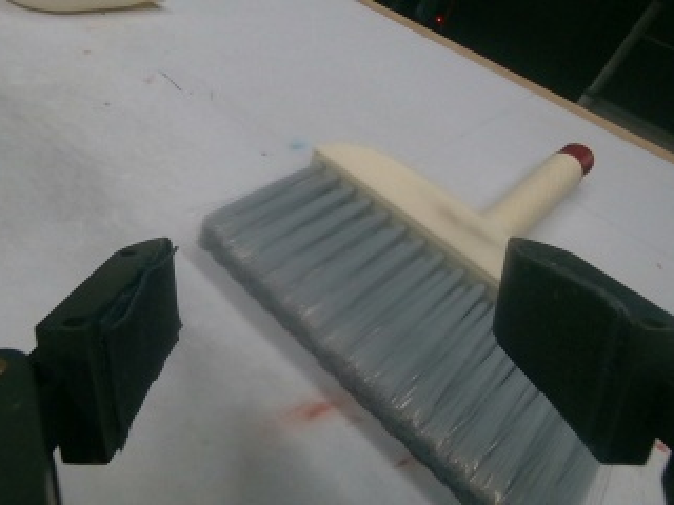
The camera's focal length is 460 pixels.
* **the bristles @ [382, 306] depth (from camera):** 6in.
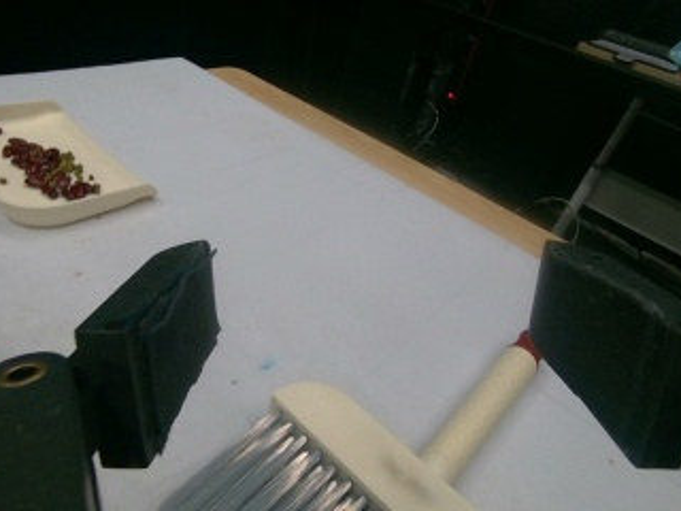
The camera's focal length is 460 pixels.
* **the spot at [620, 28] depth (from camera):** 58in.
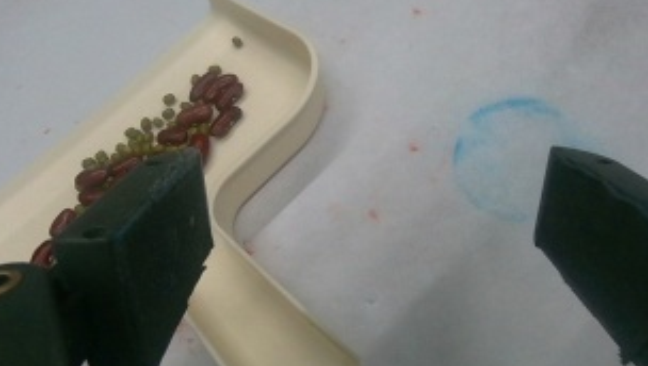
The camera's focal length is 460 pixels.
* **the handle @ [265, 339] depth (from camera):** 6in.
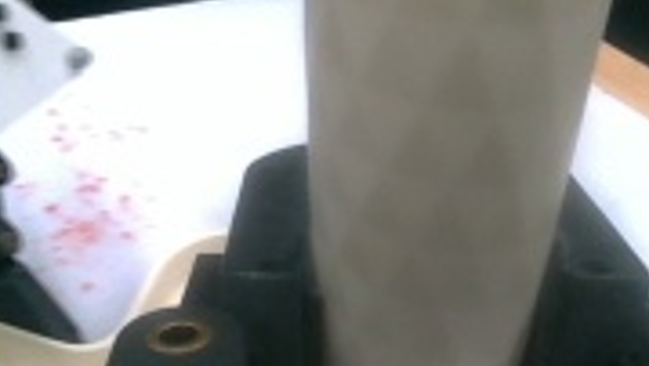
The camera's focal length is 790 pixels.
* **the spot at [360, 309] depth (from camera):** 3in.
